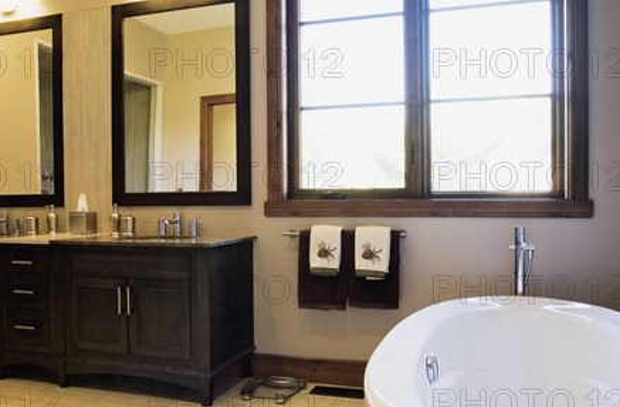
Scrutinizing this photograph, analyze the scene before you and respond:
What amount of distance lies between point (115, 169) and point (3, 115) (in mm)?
937

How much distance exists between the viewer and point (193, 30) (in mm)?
2992

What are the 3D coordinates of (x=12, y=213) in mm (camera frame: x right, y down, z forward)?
(-1884, 63, 3345)

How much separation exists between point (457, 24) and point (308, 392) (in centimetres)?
196

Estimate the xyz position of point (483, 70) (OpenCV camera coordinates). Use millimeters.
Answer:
(836, -645, 2667)

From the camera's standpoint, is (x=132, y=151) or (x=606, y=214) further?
(x=132, y=151)

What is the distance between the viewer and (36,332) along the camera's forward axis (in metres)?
2.74

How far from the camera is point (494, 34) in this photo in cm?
266

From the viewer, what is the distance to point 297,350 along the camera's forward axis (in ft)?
9.32

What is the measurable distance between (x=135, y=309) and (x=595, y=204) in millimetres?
2163

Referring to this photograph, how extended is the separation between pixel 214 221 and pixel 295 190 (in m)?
0.48

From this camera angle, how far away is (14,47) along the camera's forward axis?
3353mm

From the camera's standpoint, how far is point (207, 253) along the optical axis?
245 cm

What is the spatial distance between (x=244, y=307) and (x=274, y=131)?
94 cm

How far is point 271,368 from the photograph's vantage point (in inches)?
113

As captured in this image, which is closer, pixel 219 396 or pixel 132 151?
pixel 219 396

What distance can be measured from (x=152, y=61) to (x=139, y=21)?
25cm

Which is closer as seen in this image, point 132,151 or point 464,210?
point 464,210

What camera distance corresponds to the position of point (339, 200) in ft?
9.15

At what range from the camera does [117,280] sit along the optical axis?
2.58 metres

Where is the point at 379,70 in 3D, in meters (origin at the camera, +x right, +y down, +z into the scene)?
(0.35, -0.68, 2.80)
